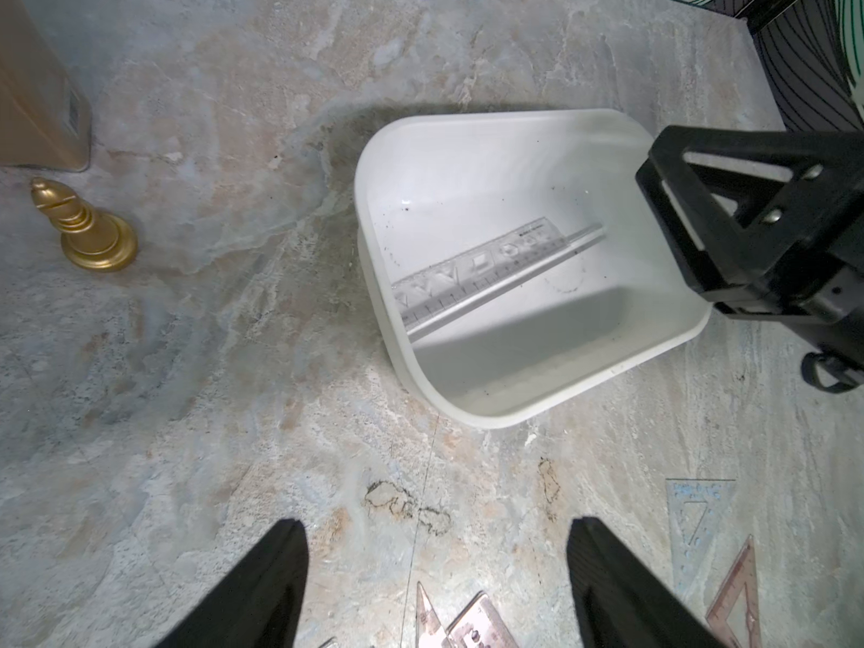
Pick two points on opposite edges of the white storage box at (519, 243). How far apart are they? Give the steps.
True span ≈ 16.6 cm
Edge pixels: (474, 114), (572, 396)
Span in pixels = √((572 − 474)² + (396 − 114)²) = 299 px
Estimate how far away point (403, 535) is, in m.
0.214
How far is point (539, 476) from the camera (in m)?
0.255
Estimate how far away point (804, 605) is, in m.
0.326
